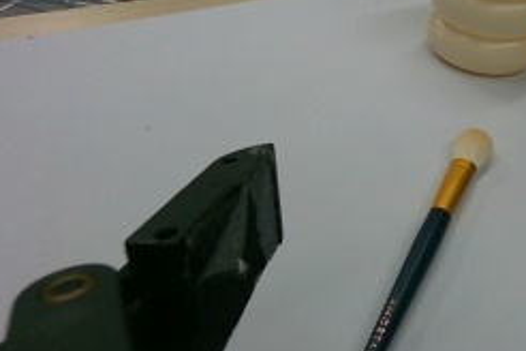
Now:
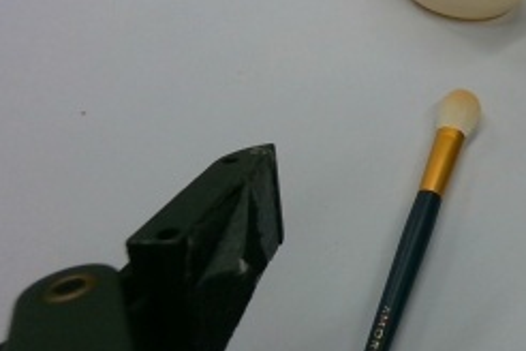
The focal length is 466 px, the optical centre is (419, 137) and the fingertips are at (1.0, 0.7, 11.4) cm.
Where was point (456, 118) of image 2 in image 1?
[469, 151]
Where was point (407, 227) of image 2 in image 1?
[417, 239]
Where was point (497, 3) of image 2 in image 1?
[514, 61]
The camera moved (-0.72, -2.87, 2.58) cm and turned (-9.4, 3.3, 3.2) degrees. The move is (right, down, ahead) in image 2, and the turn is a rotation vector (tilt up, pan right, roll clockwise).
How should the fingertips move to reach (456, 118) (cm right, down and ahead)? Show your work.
In image 1: (469, 151)
Lens distortion: small
Corrected for the turn = (469, 151) rotated by (9.4, -3.3, -3.2) degrees = (441, 72)
Parallax in y = 72 − 118 = -46 px
Pixels from centre = 72 − 137 = -65 px
Depth = (focal length × move down − pixels from centre × move ahead) ÷ parallax = (466 × (-2.87) − (-65) × 2.58) ÷ (-46) = (-1337.42 − (-167.7)) ÷ (-46) = -1169.72 ÷ (-46) = 25.4 cm
Right of the camera = (x − centre x) × depth ÷ focal length = (456 − 419) × 25.4 ÷ 466 = 2.0 cm
Down from the camera = (y − centre y) × depth ÷ focal length = (118 − 137) × 25.4 ÷ 466 = -1.0 cm
Offset = (right, down, depth) − fingertips = (2.0, -1.0, 25.4) − (1.0, 0.7, 11.4) = (1.0, -1.7, 14.0) cm
Between the fingers? no
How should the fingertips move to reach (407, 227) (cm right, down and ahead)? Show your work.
In image 1: (417, 239)
Lens distortion: small
Corrected for the turn = (417, 239) rotated by (9.4, -3.3, -3.2) degrees = (394, 162)
Parallax in y = 162 − 227 = -65 px
Pixels from centre = 162 − 137 = 25 px
Depth = (focal length × move down − pixels from centre × move ahead) ÷ parallax = (466 × (-2.87) − 25 × 2.58) ÷ (-65) = (-1337.42 − 64.5) ÷ (-65) = -1401.92 ÷ (-65) = 21.6 cm
Right of the camera = (x − centre x) × depth ÷ focal length = (407 − 419) × 21.6 ÷ 466 = -0.6 cm
Down from the camera = (y − centre y) × depth ÷ focal length = (227 − 137) × 21.6 ÷ 466 = 4.2 cm
Offset = (right, down, depth) − fingertips = (-0.6, 4.2, 21.6) − (1.0, 0.7, 11.4) = (-1.6, 3.5, 10.2) cm
Between the fingers? no
